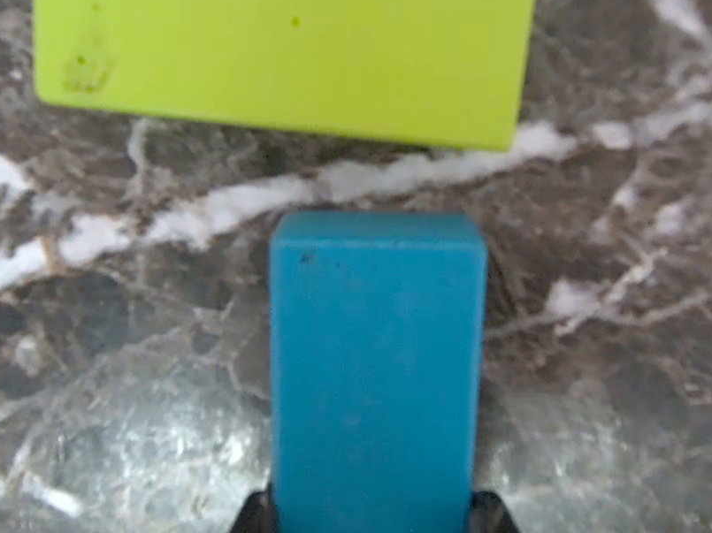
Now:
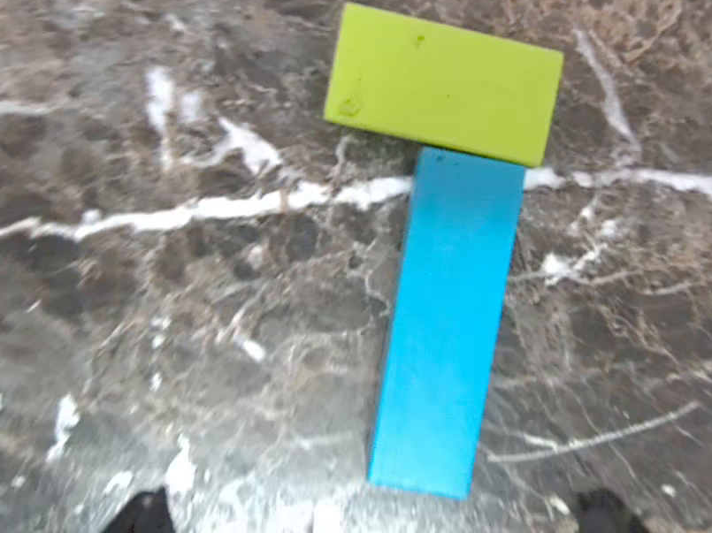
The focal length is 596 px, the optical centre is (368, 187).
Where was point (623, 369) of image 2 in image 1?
[706, 455]
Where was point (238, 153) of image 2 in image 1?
out of view
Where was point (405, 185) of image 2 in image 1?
[270, 194]
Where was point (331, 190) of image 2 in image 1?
[135, 223]
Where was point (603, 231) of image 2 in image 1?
[658, 226]
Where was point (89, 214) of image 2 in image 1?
out of view
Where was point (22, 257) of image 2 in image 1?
out of view
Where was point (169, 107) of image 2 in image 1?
out of view
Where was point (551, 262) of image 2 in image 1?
[563, 294]
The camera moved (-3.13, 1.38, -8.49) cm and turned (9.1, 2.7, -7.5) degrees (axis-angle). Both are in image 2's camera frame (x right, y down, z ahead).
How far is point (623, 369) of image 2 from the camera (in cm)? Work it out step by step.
Same point in image 1: (706, 455)
Lens distortion: small, but non-square pixels can throw off triangulation
Depth by eye ≈ 18.0 cm
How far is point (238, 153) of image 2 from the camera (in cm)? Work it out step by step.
Same point in image 1: out of view, so can't triangulate
Depth by eye ≈ 17.3 cm
